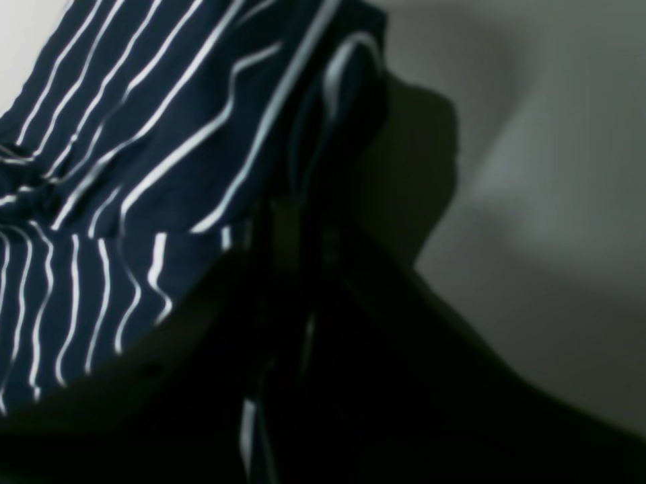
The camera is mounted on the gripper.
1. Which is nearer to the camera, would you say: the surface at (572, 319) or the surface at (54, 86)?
the surface at (572, 319)
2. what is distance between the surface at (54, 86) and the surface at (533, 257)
~24.8 centimeters
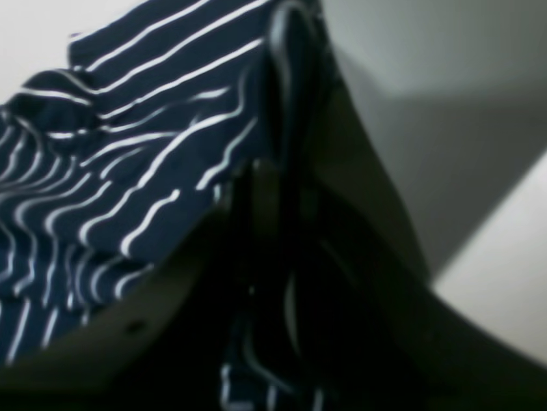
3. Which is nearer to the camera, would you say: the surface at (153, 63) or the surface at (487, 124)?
the surface at (487, 124)
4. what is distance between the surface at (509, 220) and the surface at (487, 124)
~4.7 centimeters
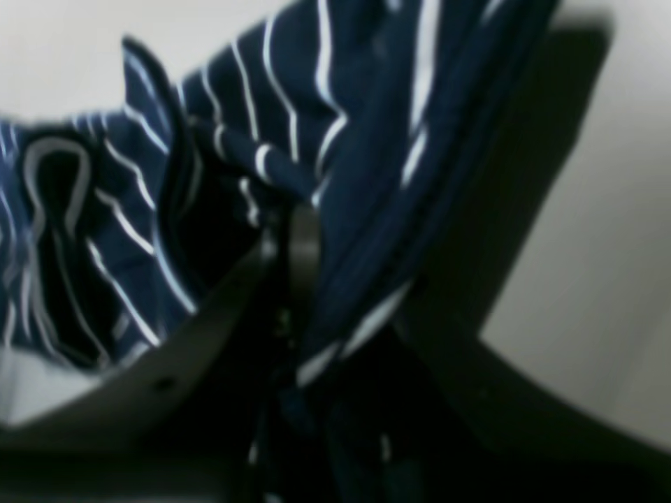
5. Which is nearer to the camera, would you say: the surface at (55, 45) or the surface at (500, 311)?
the surface at (500, 311)
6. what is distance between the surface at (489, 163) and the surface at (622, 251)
~4.4 centimeters
